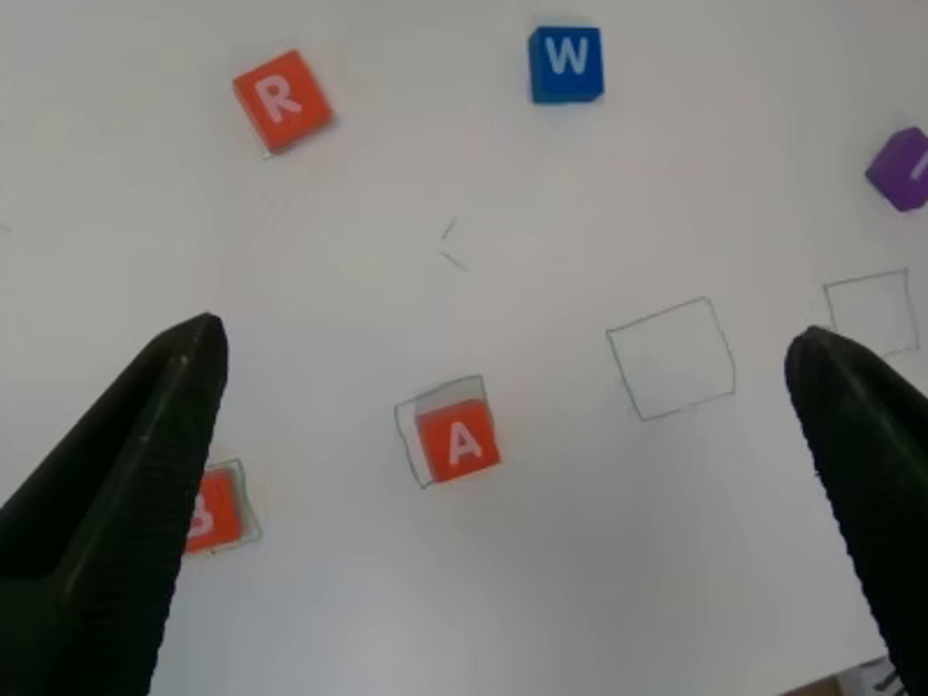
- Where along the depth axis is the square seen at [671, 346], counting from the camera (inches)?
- About 14.3 inches from the camera.
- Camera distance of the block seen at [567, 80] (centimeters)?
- I'd estimate 33.1 centimeters.
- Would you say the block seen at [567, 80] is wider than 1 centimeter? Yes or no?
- Yes
